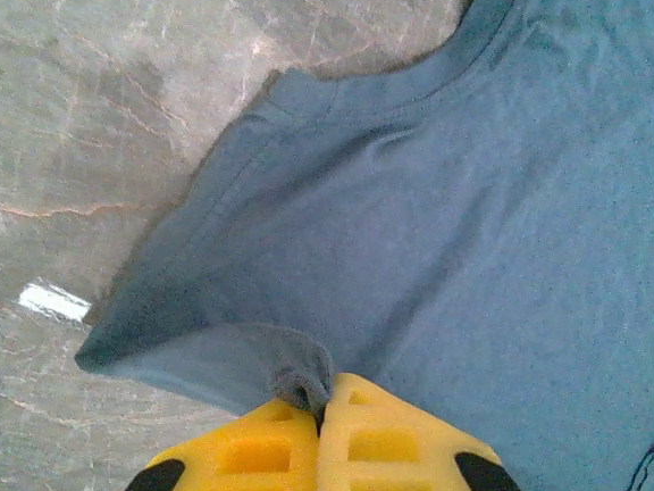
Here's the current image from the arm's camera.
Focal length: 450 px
distance to the spot at x=326, y=331 minus distance to the spot at x=276, y=3	6 centimeters.
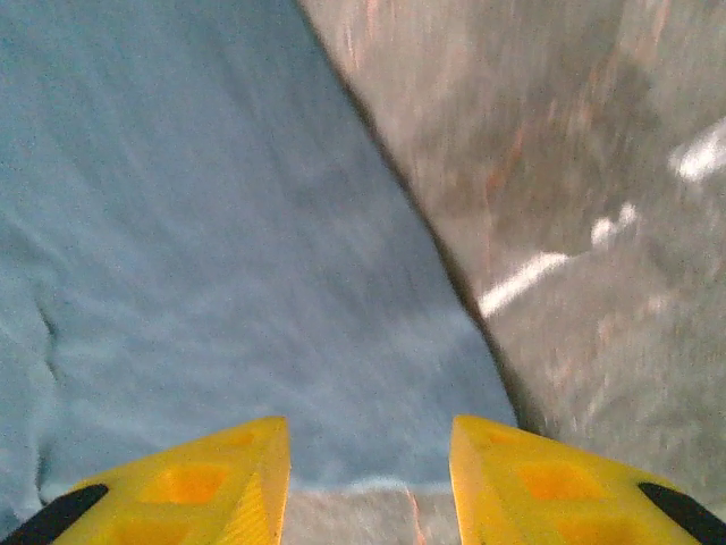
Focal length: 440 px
distance to the spot at x=126, y=435 minus distance to the spot at x=681, y=189	15 centimeters.
